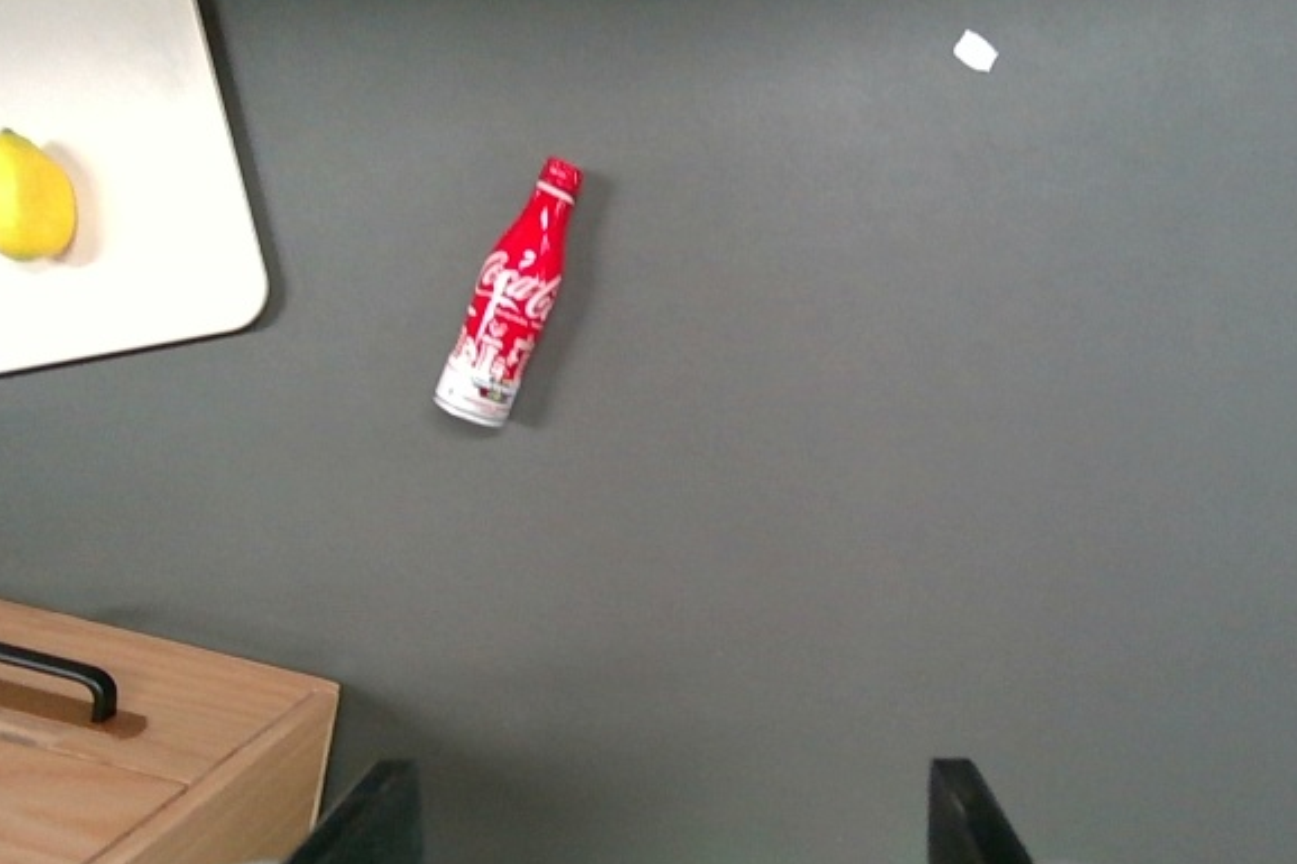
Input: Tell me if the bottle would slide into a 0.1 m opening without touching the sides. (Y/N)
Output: Y.
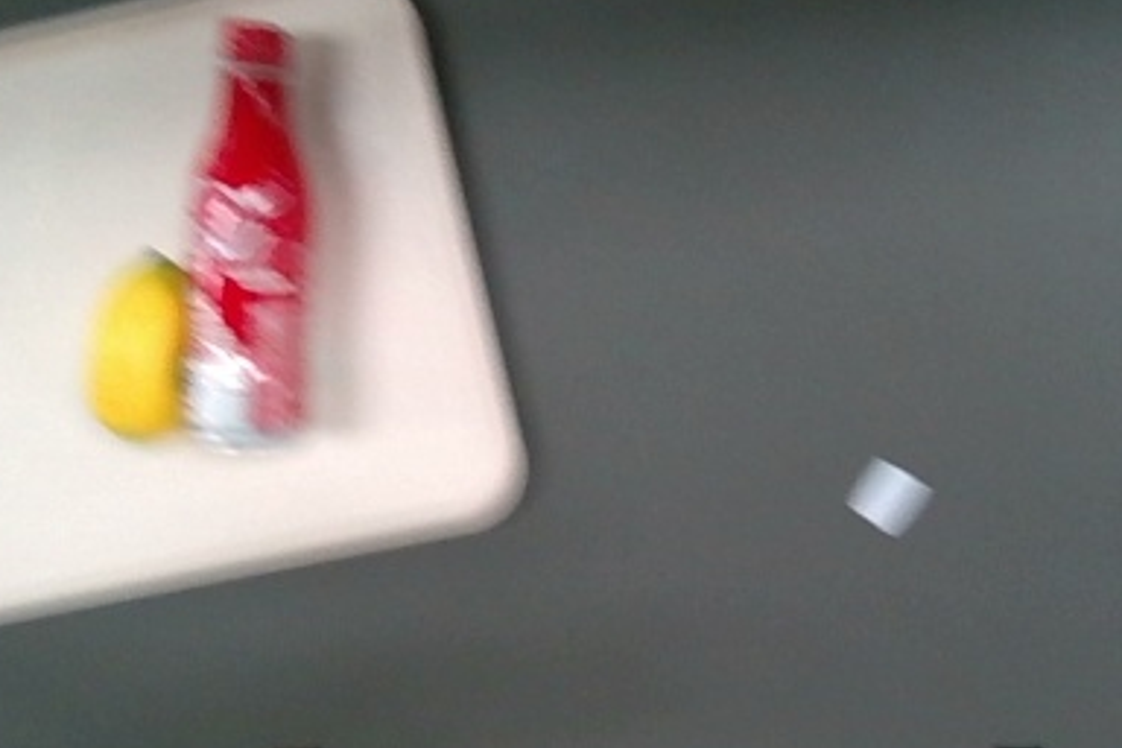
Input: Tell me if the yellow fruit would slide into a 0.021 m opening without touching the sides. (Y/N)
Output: N.
